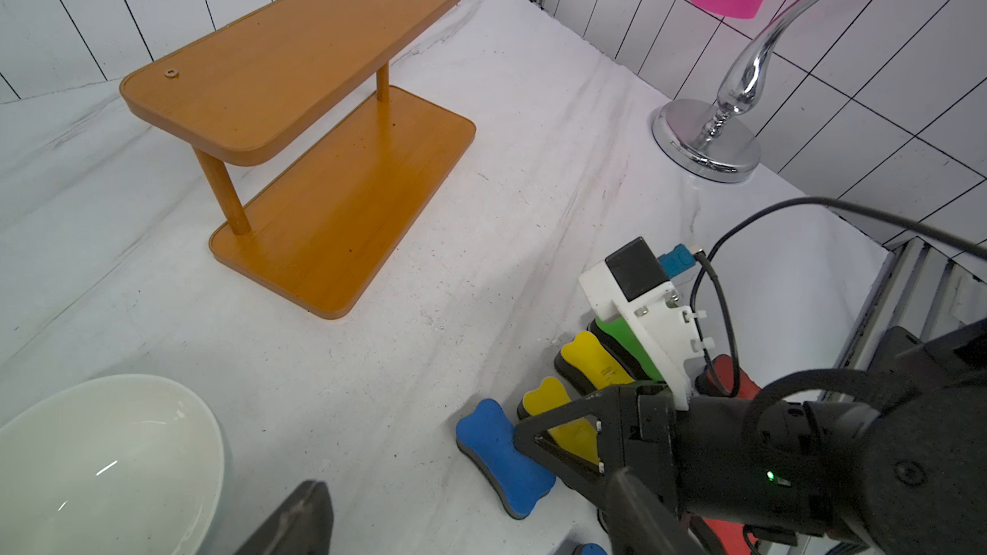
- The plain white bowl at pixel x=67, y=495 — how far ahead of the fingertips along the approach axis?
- 8.7 cm
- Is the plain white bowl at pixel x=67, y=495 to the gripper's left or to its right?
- left
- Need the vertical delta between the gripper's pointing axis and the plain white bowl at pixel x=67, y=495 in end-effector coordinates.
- down by 12.4 cm
